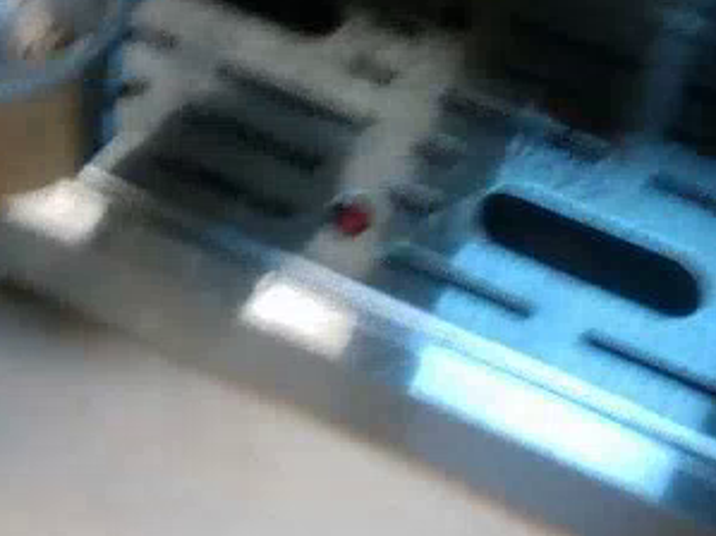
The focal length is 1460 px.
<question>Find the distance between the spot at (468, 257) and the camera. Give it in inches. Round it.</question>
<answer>14 inches</answer>
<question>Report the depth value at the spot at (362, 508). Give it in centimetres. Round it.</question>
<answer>37 centimetres</answer>
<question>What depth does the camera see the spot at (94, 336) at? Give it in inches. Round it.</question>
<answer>15 inches</answer>
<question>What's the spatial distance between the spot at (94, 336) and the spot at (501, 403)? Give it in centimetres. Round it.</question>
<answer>12 centimetres</answer>
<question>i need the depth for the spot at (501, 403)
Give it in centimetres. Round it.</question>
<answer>33 centimetres</answer>
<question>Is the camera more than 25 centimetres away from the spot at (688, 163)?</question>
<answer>yes</answer>
